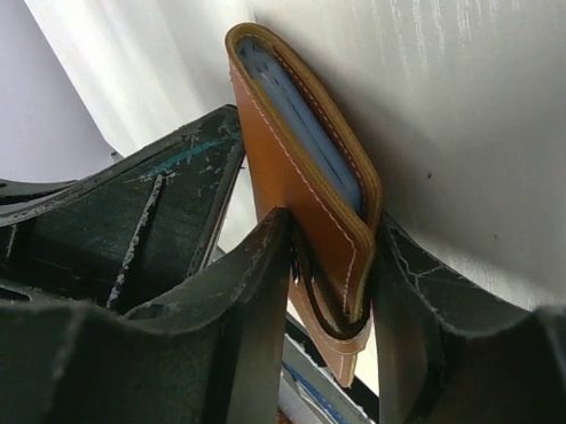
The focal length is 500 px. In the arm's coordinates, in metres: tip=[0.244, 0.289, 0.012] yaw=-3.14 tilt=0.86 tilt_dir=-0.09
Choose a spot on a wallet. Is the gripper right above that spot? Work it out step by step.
Wallet: at (311, 169)
Spot straight below the gripper: (355, 196)
Gap right in the picture ≈ 0.000 m
Gap up in the picture ≈ 0.026 m
Picture right, in the arm's axes = (cos(yaw), sin(yaw)) = (cos(-3.14), sin(-3.14)) = (-1.000, -0.002)
Picture up, in the arm's axes = (-sin(yaw), cos(yaw)) = (0.002, -1.000)
Move = gap right * picture right + gap up * picture up = 0.000 * (-1.000, -0.002) + 0.026 * (0.002, -1.000) = (0.000, -0.026) m
Goal = tip + move = (0.244, 0.289) + (0.000, -0.026) = (0.244, 0.263) m
Distance to move = sqrt(0.000^2 + (-0.026)^2) = 0.026 m
Lined up (within 0.02 m)? 0.026 >= 0.02, so no
